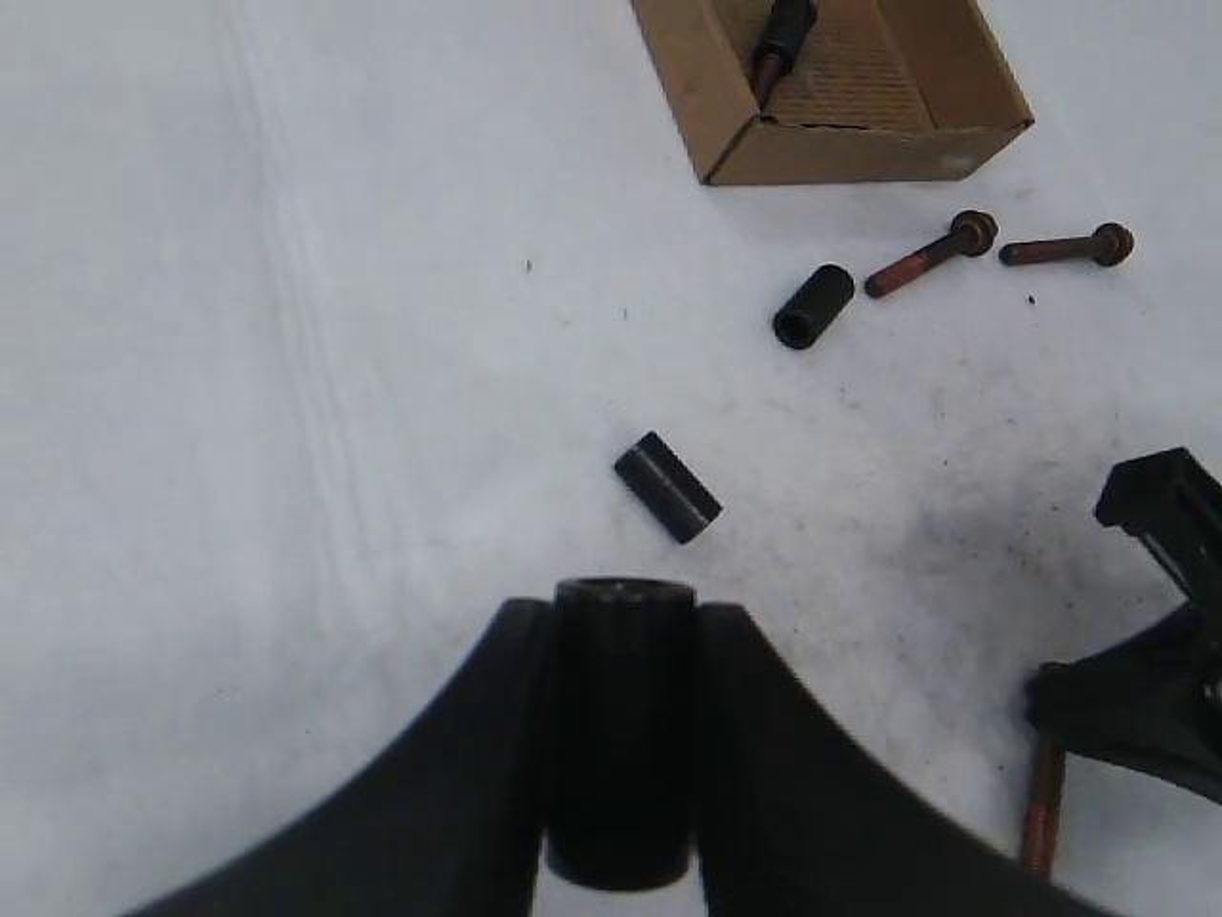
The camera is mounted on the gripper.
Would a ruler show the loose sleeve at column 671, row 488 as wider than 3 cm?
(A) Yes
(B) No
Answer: (B)
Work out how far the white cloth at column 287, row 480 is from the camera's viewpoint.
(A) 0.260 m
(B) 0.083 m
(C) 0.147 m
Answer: (A)
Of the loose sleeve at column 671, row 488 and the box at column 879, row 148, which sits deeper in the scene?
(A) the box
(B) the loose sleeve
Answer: (A)
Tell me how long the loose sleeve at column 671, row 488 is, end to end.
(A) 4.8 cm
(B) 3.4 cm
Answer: (B)
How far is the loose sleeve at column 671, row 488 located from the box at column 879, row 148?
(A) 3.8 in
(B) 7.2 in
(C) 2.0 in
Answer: (B)
